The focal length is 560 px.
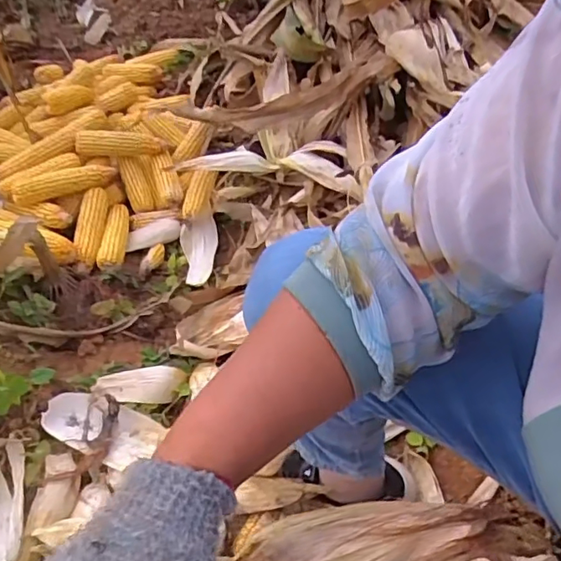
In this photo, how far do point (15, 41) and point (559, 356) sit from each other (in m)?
1.92

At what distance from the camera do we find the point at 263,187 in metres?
1.19

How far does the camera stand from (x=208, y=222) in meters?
1.19

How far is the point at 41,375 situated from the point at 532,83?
0.78m

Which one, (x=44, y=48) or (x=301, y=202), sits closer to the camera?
(x=301, y=202)

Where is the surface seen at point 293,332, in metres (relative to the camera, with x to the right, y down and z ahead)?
(0.008, 0.031, 0.333)

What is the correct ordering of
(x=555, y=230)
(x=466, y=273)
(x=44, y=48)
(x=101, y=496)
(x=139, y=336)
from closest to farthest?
(x=555, y=230)
(x=466, y=273)
(x=101, y=496)
(x=139, y=336)
(x=44, y=48)

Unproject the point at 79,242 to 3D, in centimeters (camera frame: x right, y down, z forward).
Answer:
(-39.7, -7.5, 110.7)

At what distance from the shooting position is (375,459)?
0.64m

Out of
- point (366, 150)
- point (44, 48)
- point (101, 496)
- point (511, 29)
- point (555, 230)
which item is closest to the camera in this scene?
point (555, 230)

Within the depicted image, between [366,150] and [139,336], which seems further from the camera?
[366,150]

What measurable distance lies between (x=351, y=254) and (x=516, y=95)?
0.14m

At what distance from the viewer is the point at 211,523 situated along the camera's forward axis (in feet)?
0.92

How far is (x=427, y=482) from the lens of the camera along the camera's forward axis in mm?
769

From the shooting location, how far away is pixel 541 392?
306 mm

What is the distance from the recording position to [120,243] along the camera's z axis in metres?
1.15

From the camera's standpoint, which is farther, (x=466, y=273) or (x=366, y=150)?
(x=366, y=150)

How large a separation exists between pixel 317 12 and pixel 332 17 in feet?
0.22

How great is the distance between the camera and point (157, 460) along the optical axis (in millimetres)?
287

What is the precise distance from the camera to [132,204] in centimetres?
128.1

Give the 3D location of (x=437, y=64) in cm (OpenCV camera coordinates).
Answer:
(33.4, -46.1, 118.4)

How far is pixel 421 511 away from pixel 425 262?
0.17 metres

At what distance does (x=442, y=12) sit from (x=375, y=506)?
1.48 meters
